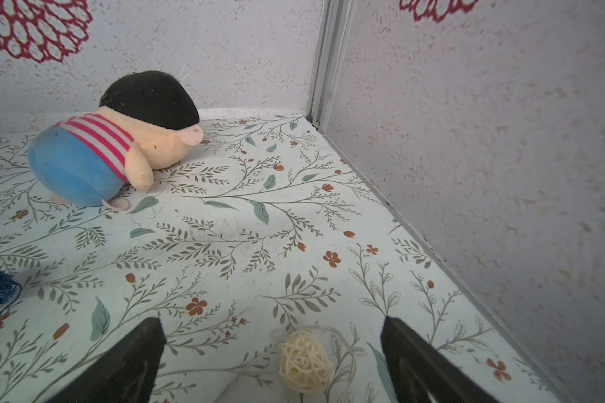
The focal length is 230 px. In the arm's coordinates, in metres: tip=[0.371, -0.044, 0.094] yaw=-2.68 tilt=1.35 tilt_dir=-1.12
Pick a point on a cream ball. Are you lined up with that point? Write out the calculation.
Cream ball: pixel (305, 361)
Where the gripper would land if lowered vertically: (268, 392)
Error right in the picture ~ 0.021 m
Error up in the picture ~ 0.009 m
Picture right, in the arm's axes = (cos(yaw), sin(yaw)) = (cos(-2.68), sin(-2.68)) = (-0.895, -0.445)
Picture up, in the arm's axes = (-sin(yaw), cos(yaw)) = (0.445, -0.895)
Move = error right * picture right + error up * picture up = 0.021 * (-0.895, -0.445) + 0.009 * (0.445, -0.895) = (-0.015, -0.017) m
New position = tip + move = (0.371, -0.044) + (-0.015, -0.017) = (0.356, -0.061) m
Length of the move = sqrt((-0.015)**2 + (-0.017)**2) = 0.023 m
Lined up (within 0.02 m)? 0.023 >= 0.02, so no
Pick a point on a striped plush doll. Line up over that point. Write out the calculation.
Striped plush doll: pixel (114, 142)
Where the gripper would land if lowered vertically: (268, 392)
Error right in the picture ~ -0.161 m
Error up in the picture ~ 0.168 m
Picture right, in the arm's axes = (cos(yaw), sin(yaw)) = (cos(-2.68), sin(-2.68)) = (-0.895, -0.445)
Picture up, in the arm's axes = (-sin(yaw), cos(yaw)) = (0.445, -0.895)
Move = error right * picture right + error up * picture up = -0.161 * (-0.895, -0.445) + 0.168 * (0.445, -0.895) = (0.219, -0.079) m
New position = tip + move = (0.371, -0.044) + (0.219, -0.079) = (0.590, -0.123) m
Length of the move = sqrt(0.219**2 + (-0.079)**2) = 0.233 m
Lined up to begin with (within 0.02 m)? 0.233 >= 0.02, so no
